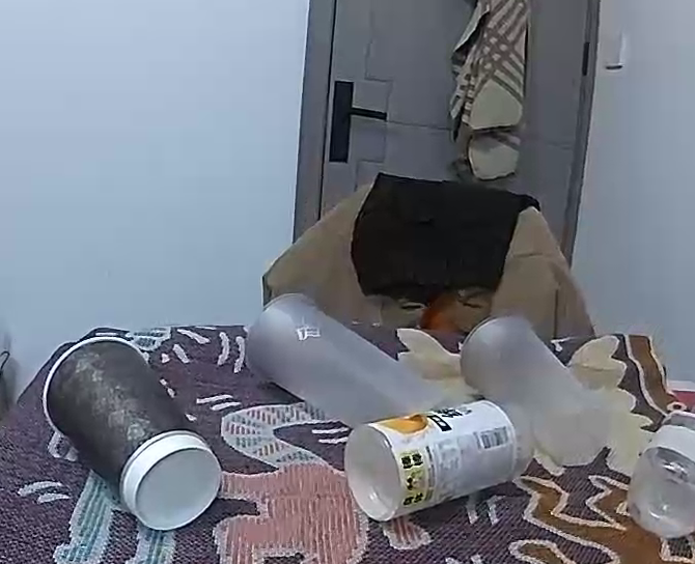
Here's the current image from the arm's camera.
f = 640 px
Compare the depth of the spot at pixel [172, 206] and the spot at pixel [353, 532]; which is closer to the camera?
A: the spot at pixel [172, 206] B: the spot at pixel [353, 532]
-> B: the spot at pixel [353, 532]
Compare the depth of the spot at pixel [163, 180] and the spot at pixel [227, 339]; which is closer to the camera?
A: the spot at pixel [227, 339] B: the spot at pixel [163, 180]
-> A: the spot at pixel [227, 339]
Compare the depth of the spot at pixel [46, 110] and the spot at pixel [526, 149]; which is closer to the camera?
A: the spot at pixel [46, 110] B: the spot at pixel [526, 149]
-> A: the spot at pixel [46, 110]
What distance is the spot at pixel [74, 206] from the camera at?
A: 1.0 metres B: 1.7 metres
-> B: 1.7 metres
Distance, the spot at pixel [74, 206] to the spot at pixel [526, 149]?
A: 1.4 metres B: 2.9 metres
-> A: 1.4 metres
How far is the spot at pixel [227, 339] from the spot at pixel [172, 206]?
A: 1.3 metres B: 0.6 metres
-> A: 1.3 metres
